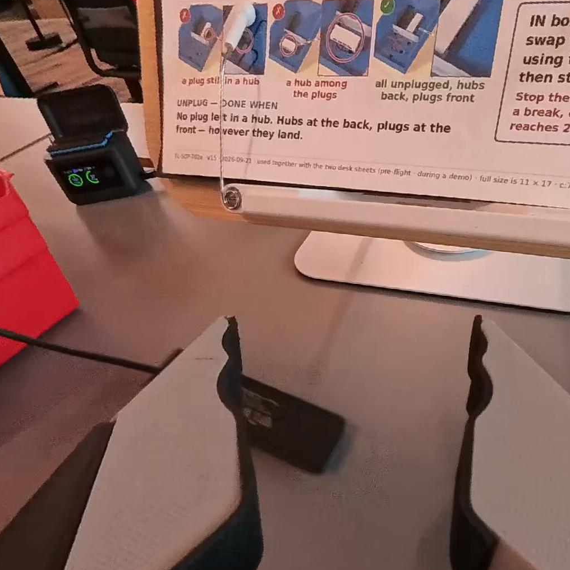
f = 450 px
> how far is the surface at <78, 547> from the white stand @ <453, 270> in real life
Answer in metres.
0.290 metres
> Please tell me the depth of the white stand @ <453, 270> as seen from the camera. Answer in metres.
0.309 metres
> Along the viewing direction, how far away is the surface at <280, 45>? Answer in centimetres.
25.5 centimetres
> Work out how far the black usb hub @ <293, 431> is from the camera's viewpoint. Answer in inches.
9.3 inches
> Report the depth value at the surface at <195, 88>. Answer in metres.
0.282 metres
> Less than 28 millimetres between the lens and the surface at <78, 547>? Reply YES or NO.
NO
